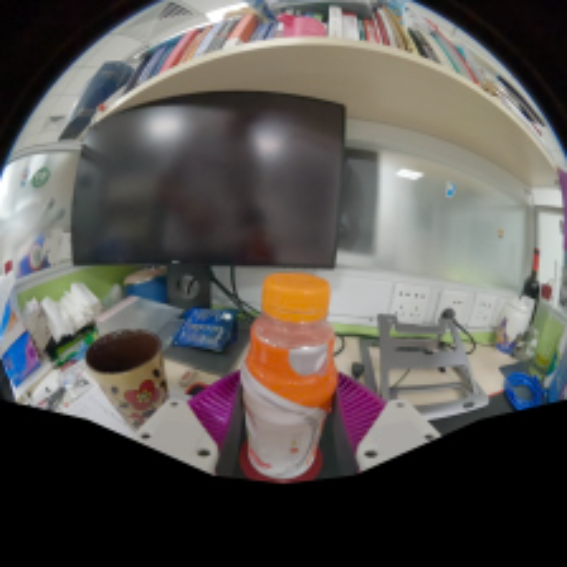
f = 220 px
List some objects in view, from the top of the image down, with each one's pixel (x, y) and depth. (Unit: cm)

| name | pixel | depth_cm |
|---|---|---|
| black computer monitor | [216, 178] | 32.1 |
| white power socket | [461, 302] | 38.7 |
| white power socket | [408, 305] | 41.7 |
| blue snack packet | [216, 330] | 36.5 |
| grey laptop stand | [393, 353] | 31.4 |
| floral brown cup | [127, 363] | 19.4 |

